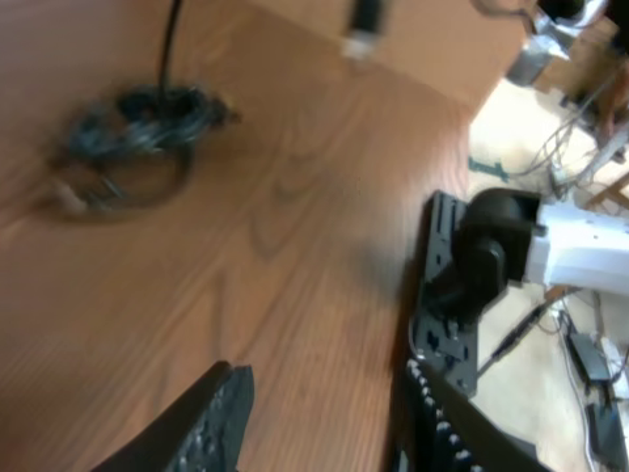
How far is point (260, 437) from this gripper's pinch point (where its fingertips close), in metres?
0.29

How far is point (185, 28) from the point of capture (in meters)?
0.72

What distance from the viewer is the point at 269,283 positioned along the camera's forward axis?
444 millimetres

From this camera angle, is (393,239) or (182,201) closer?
(182,201)

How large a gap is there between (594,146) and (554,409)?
231.1cm

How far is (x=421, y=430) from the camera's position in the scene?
81 millimetres

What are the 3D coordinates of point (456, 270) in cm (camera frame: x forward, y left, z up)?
(39.1, -13.2, -3.2)

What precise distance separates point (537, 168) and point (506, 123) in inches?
19.62

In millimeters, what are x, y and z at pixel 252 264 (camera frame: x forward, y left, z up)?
(453, 66, -30)

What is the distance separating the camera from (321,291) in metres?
0.46

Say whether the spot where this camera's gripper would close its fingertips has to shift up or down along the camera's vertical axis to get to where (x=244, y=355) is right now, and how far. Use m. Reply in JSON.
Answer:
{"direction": "down", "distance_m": 0.075}

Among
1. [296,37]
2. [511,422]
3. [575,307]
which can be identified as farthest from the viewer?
[575,307]

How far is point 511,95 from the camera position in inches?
140.23

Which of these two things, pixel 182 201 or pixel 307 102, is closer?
pixel 182 201

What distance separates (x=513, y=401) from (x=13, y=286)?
164.9 cm

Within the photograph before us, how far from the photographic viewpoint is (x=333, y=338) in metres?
0.43

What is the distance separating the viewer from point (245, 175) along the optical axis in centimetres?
53.7

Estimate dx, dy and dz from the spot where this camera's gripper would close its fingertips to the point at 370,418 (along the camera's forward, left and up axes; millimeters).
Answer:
(290, -50, -133)

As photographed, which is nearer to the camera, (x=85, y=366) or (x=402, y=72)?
(x=85, y=366)

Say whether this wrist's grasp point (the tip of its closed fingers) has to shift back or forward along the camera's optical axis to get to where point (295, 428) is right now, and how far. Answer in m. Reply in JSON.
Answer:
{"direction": "forward", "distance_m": 0.265}

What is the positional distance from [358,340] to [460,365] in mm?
104

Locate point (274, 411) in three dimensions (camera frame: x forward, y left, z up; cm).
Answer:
(36.3, 3.4, -14.9)

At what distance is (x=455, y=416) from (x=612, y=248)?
0.34 m

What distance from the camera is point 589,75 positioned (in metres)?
3.58

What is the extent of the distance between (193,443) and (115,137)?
50.9cm

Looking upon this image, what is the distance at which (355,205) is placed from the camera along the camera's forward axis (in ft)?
1.86

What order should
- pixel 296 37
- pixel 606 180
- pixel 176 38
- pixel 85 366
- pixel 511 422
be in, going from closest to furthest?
pixel 85 366, pixel 176 38, pixel 296 37, pixel 511 422, pixel 606 180
